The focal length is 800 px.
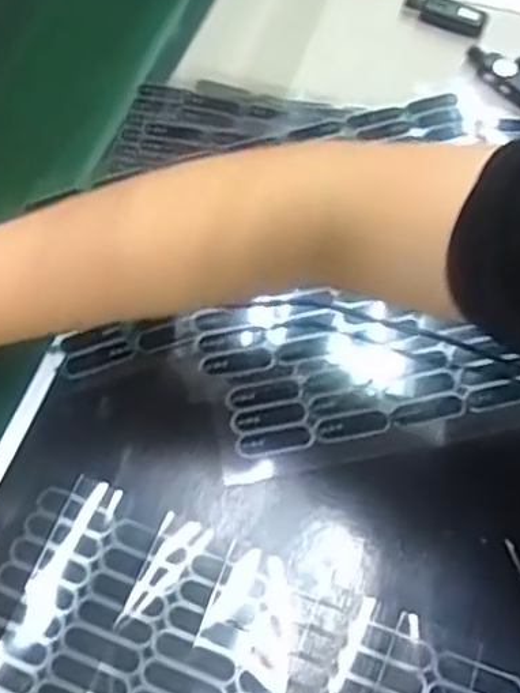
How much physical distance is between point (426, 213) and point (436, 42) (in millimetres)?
326

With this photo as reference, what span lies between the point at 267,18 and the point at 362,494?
1.196 ft

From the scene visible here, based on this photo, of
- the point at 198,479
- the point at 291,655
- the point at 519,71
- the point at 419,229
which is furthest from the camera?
the point at 519,71

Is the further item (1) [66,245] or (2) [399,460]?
(2) [399,460]

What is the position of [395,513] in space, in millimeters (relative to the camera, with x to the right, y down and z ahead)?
(69, 85, 410)

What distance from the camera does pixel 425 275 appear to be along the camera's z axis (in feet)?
0.983

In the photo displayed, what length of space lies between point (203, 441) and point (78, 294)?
0.125 metres

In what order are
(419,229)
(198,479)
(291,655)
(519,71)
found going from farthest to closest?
(519,71)
(198,479)
(291,655)
(419,229)

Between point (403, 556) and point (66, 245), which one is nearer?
point (66, 245)

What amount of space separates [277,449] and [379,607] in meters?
0.093

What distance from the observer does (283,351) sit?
1.448 feet

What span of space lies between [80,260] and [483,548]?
242 mm

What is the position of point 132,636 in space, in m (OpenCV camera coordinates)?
(-0.059, 0.134, 0.373)

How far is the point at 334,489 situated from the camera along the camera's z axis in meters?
0.414

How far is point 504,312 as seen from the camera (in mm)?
269

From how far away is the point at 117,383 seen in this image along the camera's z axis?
0.433 m

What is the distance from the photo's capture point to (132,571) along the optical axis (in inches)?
15.32

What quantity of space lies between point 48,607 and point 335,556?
0.458 feet

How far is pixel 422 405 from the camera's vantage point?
1.420 feet

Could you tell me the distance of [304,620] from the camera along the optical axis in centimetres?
38.3

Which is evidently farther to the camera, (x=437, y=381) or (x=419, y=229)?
(x=437, y=381)

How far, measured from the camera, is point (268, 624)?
381mm

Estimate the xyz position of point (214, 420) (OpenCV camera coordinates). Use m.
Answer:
(-0.024, 0.039, 0.430)
